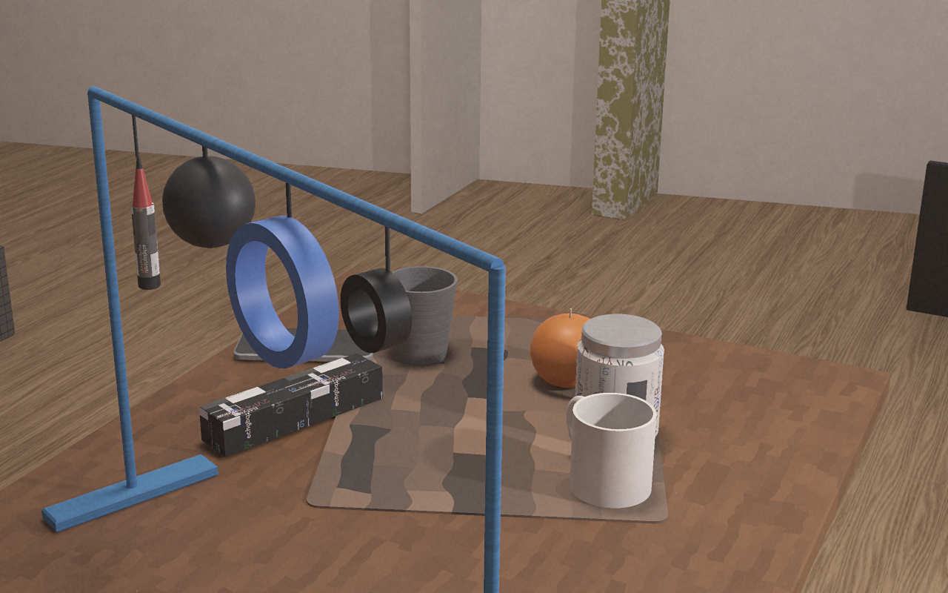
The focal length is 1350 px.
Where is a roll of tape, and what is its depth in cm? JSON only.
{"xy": [305, 282], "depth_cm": 86.3}
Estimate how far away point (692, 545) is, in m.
1.173
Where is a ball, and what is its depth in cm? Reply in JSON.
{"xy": [208, 201], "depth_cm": 95.0}
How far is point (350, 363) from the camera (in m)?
1.412
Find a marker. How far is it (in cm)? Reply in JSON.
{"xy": [144, 233], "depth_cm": 107.5}
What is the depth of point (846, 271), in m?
3.756
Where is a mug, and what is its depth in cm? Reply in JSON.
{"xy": [611, 453], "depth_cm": 120.3}
